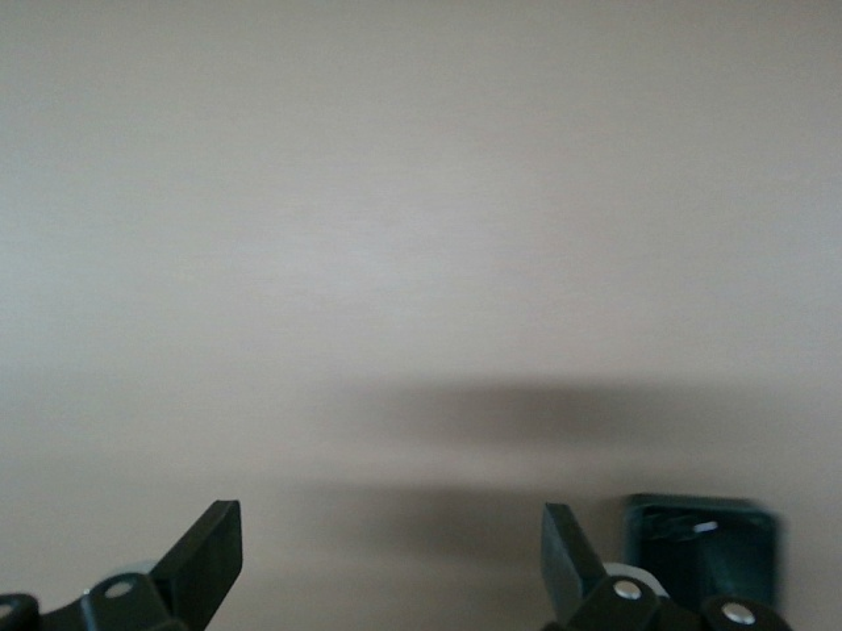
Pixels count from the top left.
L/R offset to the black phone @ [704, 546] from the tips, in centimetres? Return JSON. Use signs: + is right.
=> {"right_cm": 13.9}
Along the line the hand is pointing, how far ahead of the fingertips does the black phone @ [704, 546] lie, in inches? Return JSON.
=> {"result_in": 2.6}
